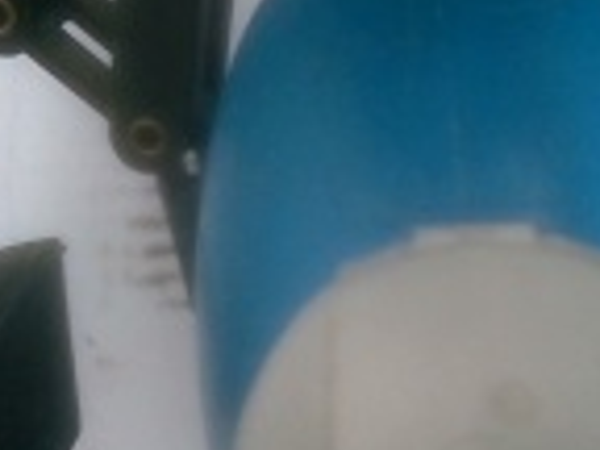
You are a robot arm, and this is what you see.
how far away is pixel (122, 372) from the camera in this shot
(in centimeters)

Roughly 35.9 cm.

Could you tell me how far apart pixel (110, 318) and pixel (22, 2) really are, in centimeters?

About 28.0 cm apart.

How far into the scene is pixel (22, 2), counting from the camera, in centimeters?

Looks like 9.1 cm.

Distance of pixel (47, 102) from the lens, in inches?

It's about 14.5 in away.

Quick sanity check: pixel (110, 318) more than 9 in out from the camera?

Yep.

